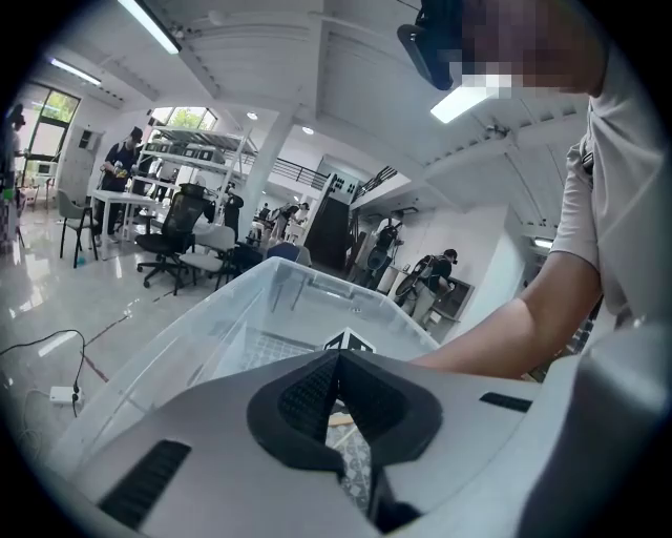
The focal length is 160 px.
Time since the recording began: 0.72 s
Between the surface at 461,291 and the surface at 308,232, what's the distance? -> 357.4 cm.
How far apart are the surface at 338,293 and the surface at 291,296 in real space, point to point? -> 15.9 cm.
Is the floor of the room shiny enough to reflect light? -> Yes, it is.
depth of the container seen at 211,326 -> 17.5 cm.
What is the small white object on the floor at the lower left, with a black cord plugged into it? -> A power strip
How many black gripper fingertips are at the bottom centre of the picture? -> Two
Distance from the surface at 423,340 to the container seen at 211,326? -> 43.7 cm.
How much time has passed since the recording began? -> 0.72 seconds have passed since the recording began.
